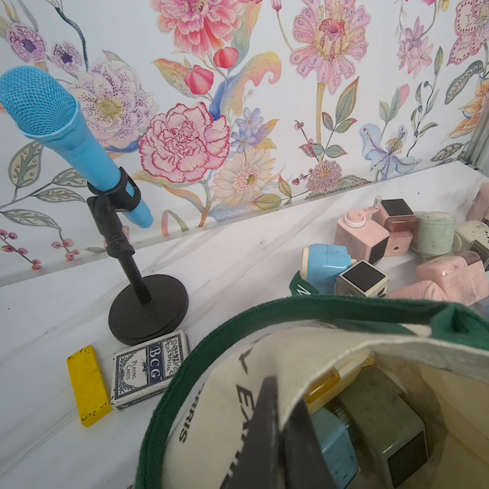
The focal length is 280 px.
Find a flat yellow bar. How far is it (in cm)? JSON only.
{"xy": [86, 385], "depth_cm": 33.1}
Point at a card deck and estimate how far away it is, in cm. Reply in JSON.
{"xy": [148, 367], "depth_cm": 34.0}
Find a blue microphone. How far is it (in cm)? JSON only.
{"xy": [41, 110], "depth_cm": 21.2}
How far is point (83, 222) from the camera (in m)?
0.487
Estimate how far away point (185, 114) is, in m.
0.446
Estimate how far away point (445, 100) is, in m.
0.639
